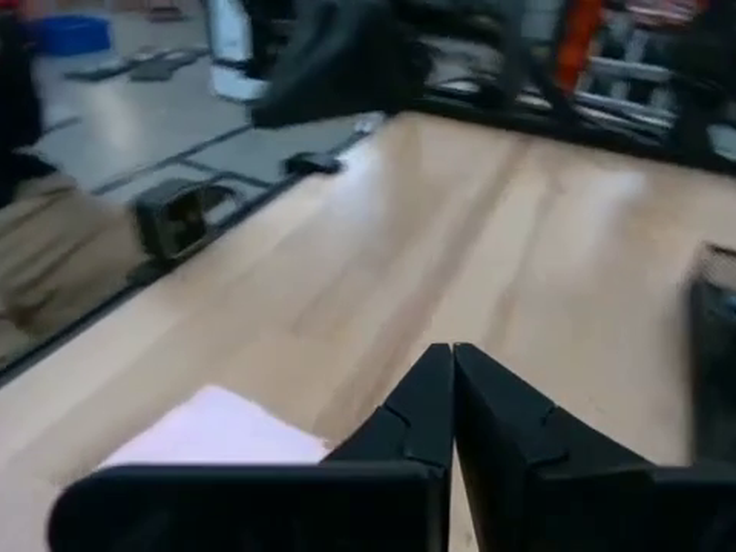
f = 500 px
The estimated depth of the spot at pixel 233,152 from the camera is 9 ft.
Of the spot at pixel 604,362 and the spot at pixel 167,184, nearest the camera position is the spot at pixel 604,362.
The spot at pixel 169,108 lies at roughly 10 ft from the camera.
Measured point to point, the spot at pixel 132,109 and the spot at pixel 604,362 are 11 ft apart.
The spot at pixel 63,118 appears at a camera distance of 10 ft.
The camera is separated from the spot at pixel 132,109 by 10 ft.
The depth of the spot at pixel 341,416 is 1 ft.
